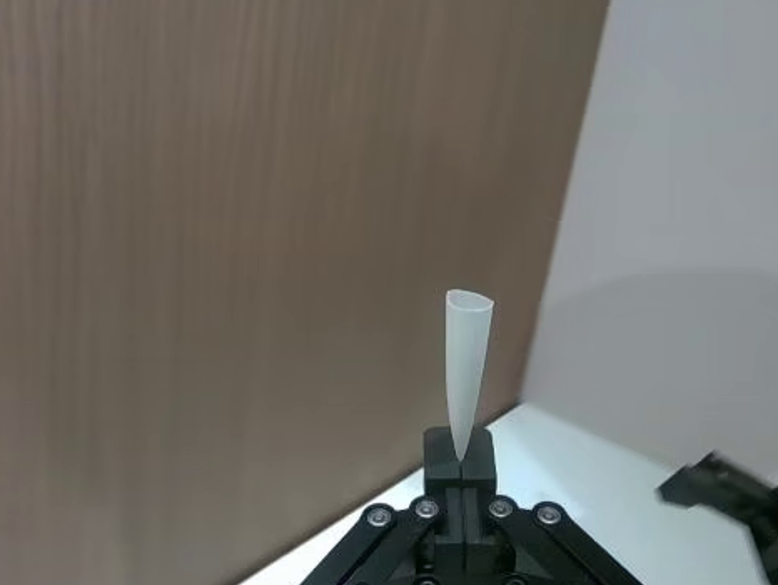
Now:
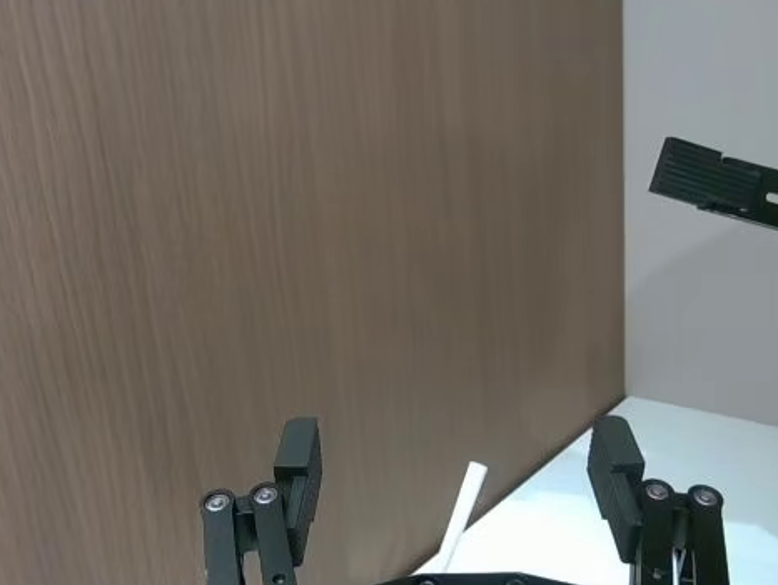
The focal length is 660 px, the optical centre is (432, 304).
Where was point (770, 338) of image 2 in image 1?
[661, 379]
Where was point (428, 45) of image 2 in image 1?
[411, 50]
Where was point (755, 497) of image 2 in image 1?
[616, 524]
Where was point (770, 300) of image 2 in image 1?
[669, 345]
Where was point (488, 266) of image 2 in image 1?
[422, 271]
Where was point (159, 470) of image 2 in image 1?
[62, 441]
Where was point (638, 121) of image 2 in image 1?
[591, 150]
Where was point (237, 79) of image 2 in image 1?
[215, 59]
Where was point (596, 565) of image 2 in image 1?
hidden
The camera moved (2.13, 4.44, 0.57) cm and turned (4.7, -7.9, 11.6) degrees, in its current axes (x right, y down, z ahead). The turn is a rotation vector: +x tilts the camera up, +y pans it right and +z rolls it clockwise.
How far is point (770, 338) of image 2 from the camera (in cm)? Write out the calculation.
Same point in image 1: (661, 379)
Lens distortion: small
With the camera's turn undone = (661, 379) rotated by (-4.7, 7.9, -11.6) degrees = (788, 380)
Disparity in y = 380 - 338 = 42 px
Pixels from centre = 380 - 304 = 76 px
Depth = (focal length * move down - pixels from centre * move ahead) / disparity = (660 * 4.44 - 76 * 0.57) / 42 = (2930.4 - 43.32) / 42 = 2887.08 / 42 = 68.7 cm
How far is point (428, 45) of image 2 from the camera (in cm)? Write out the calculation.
Same point in image 1: (411, 50)
Lens distortion: small
With the camera's turn undone = (411, 50) rotated by (-4.7, 7.9, -11.6) degrees = (457, 110)
Disparity in y = 110 - 45 = 65 px
Pixels from centre = 110 - 304 = -194 px
Depth = (focal length * move down - pixels from centre * move ahead) / disparity = (660 * 4.44 - (-194) * 0.57) / 65 = (2930.4 - (-110.58)) / 65 = 3040.98 / 65 = 46.8 cm
